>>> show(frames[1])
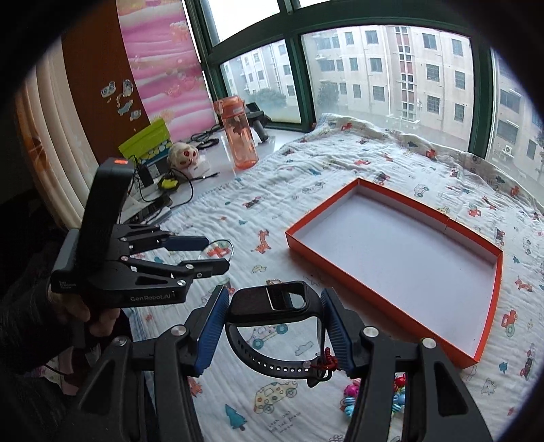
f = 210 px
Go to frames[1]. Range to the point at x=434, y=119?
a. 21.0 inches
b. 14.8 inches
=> b.
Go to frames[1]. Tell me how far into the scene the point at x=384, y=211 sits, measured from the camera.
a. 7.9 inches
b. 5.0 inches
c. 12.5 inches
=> c.
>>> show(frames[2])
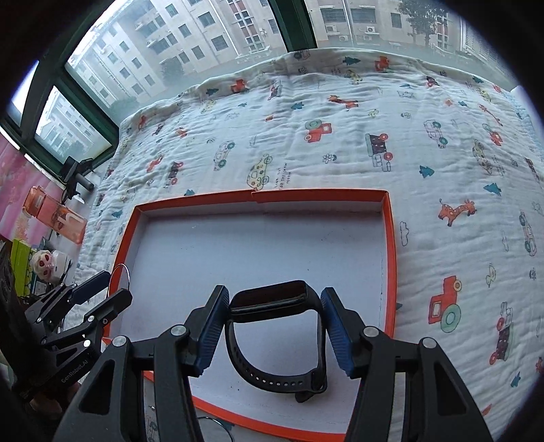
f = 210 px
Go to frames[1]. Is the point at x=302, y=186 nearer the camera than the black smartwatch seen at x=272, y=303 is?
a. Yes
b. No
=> b.
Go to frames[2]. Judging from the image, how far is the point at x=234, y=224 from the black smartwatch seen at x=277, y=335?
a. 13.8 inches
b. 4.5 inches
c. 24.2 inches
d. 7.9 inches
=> b.
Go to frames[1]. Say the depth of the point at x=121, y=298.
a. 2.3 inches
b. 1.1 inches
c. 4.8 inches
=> c.
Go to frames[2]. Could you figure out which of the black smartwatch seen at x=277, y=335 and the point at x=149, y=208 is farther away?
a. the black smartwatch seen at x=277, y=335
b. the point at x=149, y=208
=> b.
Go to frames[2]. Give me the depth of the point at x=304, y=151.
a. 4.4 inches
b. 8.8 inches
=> b.
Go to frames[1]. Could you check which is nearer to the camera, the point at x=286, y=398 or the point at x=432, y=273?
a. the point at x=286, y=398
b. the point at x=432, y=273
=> a.
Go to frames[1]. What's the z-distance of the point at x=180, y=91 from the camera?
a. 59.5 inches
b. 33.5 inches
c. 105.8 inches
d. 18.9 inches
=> b.
